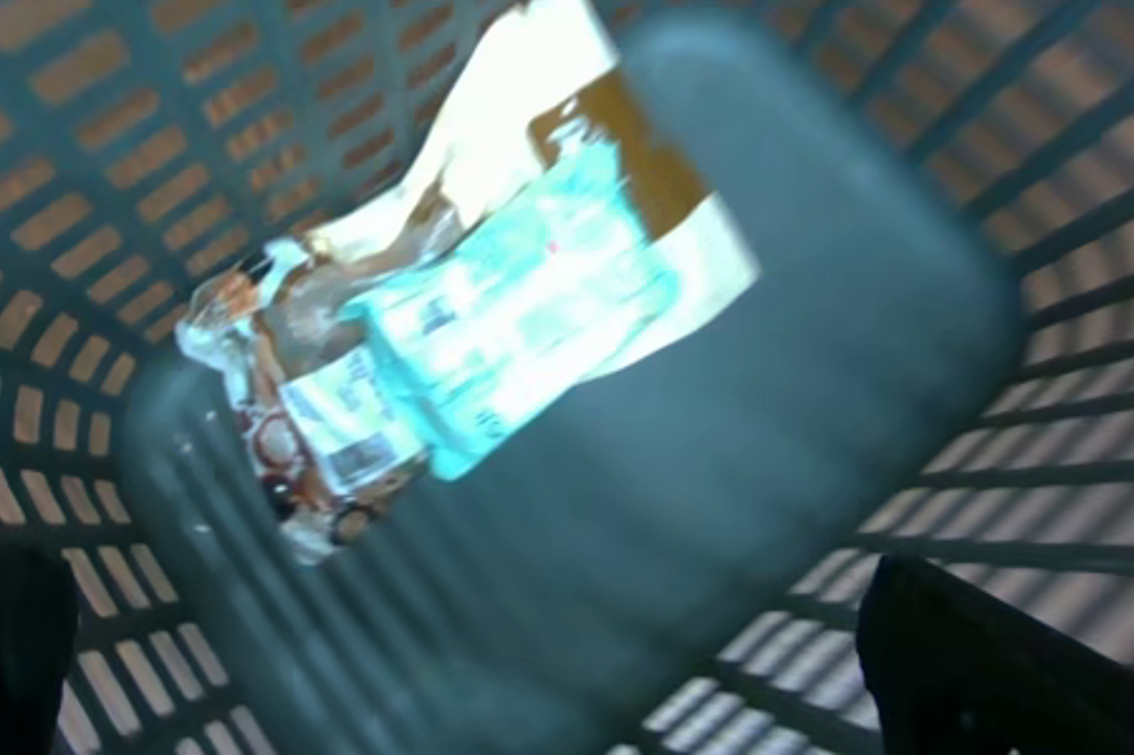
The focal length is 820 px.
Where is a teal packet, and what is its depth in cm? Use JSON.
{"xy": [496, 324], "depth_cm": 30.6}
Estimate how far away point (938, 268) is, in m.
0.367
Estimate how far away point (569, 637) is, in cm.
32.0
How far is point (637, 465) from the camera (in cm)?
34.0
